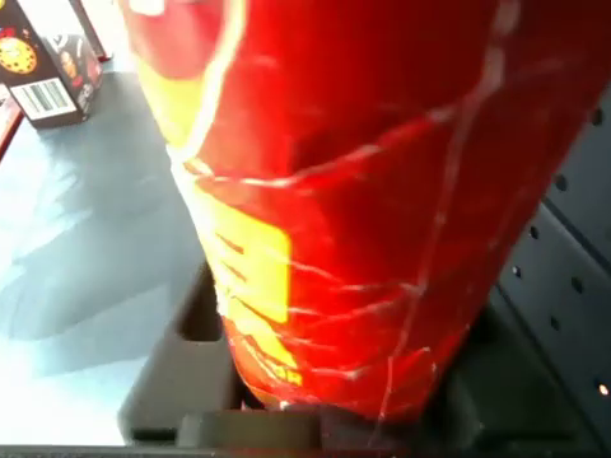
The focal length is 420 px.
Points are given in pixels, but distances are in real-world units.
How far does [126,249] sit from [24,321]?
56 millimetres

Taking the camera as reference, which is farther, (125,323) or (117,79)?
(117,79)

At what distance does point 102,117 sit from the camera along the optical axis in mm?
319

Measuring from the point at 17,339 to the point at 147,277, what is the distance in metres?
0.062

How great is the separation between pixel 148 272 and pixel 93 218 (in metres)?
0.062

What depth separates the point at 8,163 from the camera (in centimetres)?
29.2

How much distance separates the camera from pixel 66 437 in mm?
154

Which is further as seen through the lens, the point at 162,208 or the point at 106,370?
the point at 162,208

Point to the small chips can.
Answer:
(360, 218)

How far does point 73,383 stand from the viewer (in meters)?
0.166

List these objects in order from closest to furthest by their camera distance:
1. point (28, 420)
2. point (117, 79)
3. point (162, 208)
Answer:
point (28, 420) < point (162, 208) < point (117, 79)

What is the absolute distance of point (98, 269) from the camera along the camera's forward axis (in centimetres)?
20.8

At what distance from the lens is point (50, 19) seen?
11.94 inches

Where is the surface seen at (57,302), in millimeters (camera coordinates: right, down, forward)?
(-120, 36, 197)

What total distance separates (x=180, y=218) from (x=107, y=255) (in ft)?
0.137

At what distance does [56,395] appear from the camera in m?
0.164

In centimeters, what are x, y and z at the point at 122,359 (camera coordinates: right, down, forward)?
(-7.7, 5.5, 17.2)

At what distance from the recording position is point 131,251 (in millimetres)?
214
